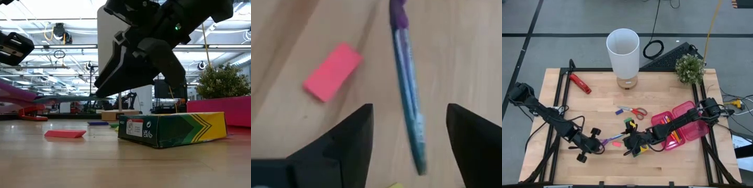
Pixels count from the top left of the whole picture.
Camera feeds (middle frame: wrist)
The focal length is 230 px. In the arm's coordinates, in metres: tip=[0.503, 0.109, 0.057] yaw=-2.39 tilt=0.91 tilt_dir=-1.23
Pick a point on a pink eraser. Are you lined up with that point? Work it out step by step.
Pink eraser: pixel (332, 71)
Where the gripper would land if lowered straight down: (363, 133)
Gap right in the image ≈ -0.028 m
Gap up in the image ≈ 0.039 m
Image right, in the arm's axes = (cos(yaw), sin(yaw)) = (cos(-2.39), sin(-2.39)) = (-0.731, -0.683)
Image up, in the arm's axes = (-sin(yaw), cos(yaw)) = (0.683, -0.731)
Move = gap right × image right + gap up × image up = -0.028 × (-0.731, -0.683) + 0.039 × (0.683, -0.731) = (0.047, -0.009) m
Target = tip + move = (0.503, 0.109) + (0.047, -0.009) = (0.550, 0.100) m
Length of the move = √(0.047² + (-0.009)²) = 0.048 m
Lined up (within 0.02 m)? 0.048 ≥ 0.02, so no
